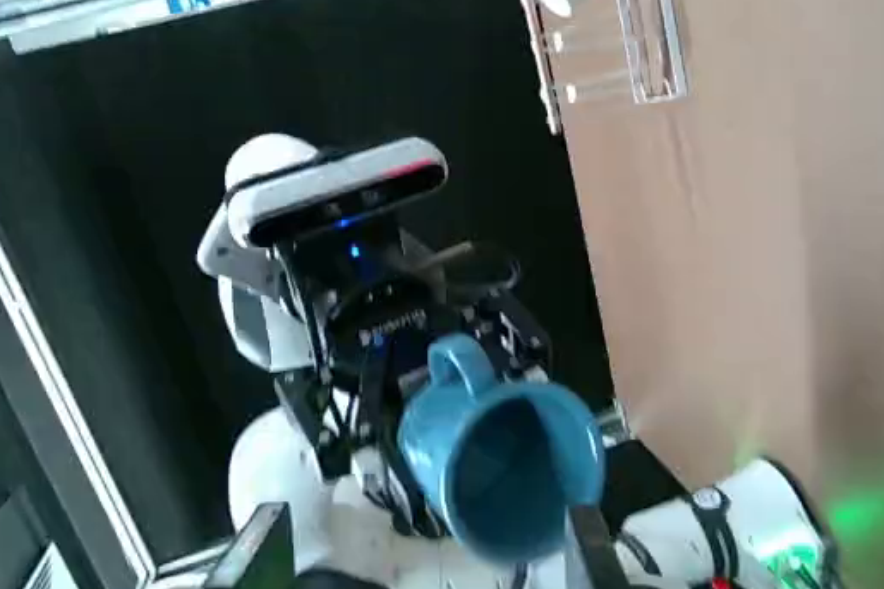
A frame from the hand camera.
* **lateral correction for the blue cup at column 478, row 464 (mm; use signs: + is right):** +12
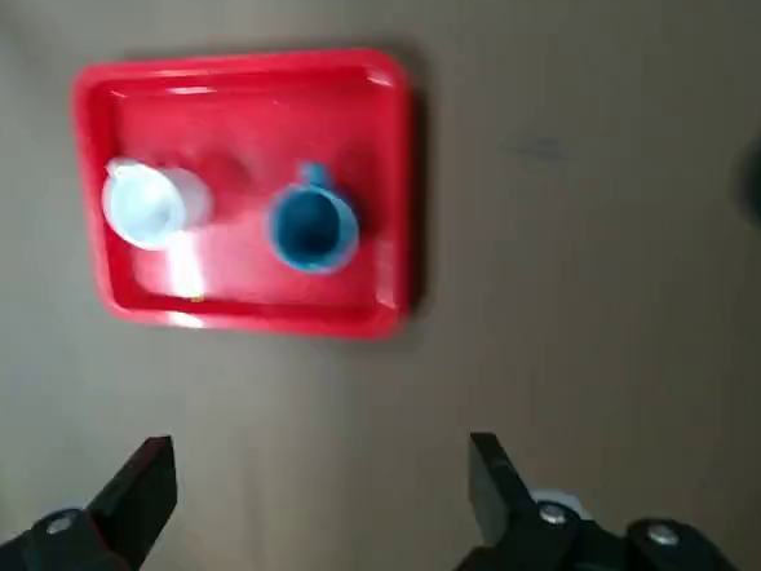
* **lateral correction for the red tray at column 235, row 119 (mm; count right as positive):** -108
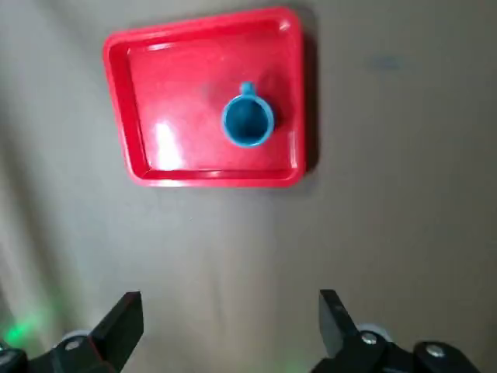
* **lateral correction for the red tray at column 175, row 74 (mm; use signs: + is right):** -120
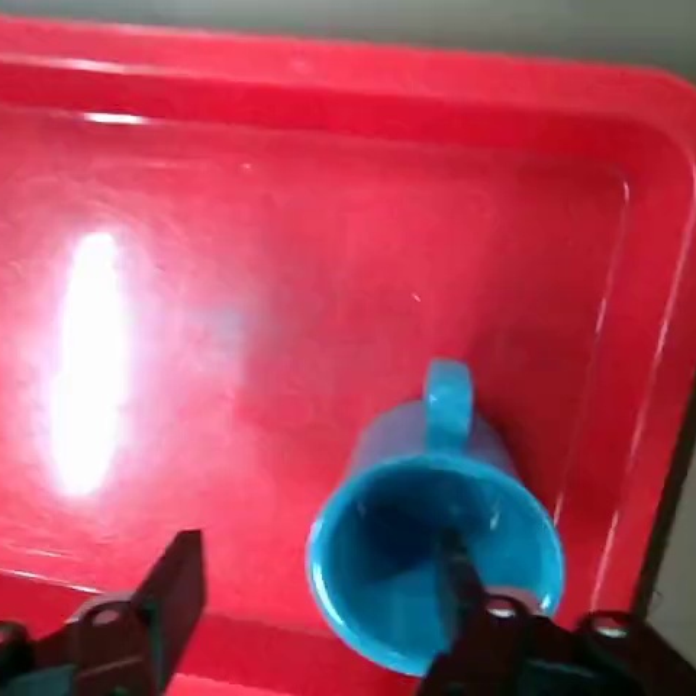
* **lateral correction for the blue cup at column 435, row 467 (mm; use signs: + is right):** +33
